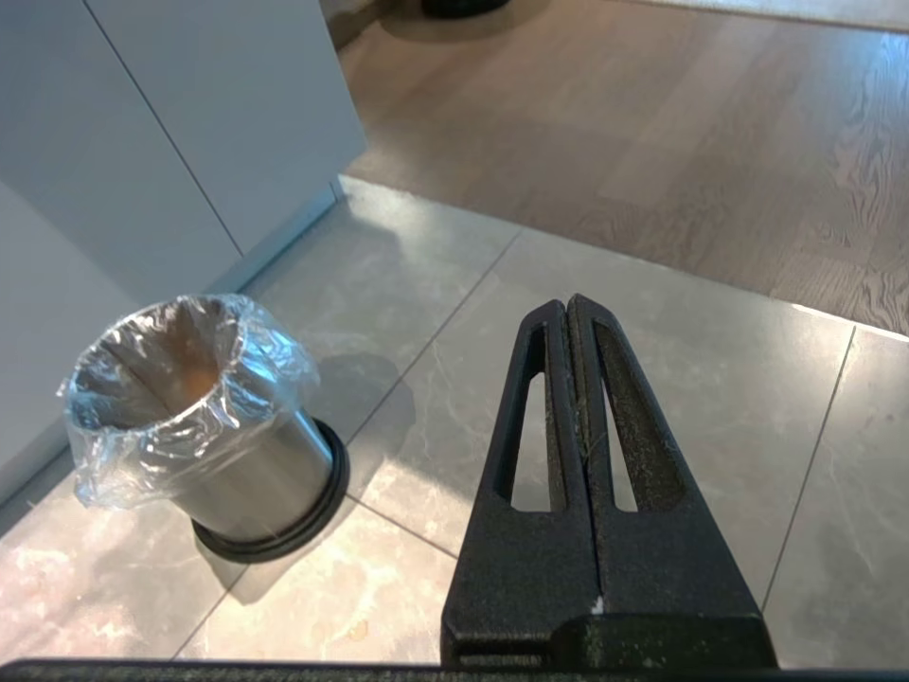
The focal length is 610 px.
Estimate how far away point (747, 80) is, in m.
1.38
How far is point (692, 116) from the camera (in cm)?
131.2
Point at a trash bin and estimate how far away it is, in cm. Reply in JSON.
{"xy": [195, 417], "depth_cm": 60.2}
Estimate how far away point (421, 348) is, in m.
0.99
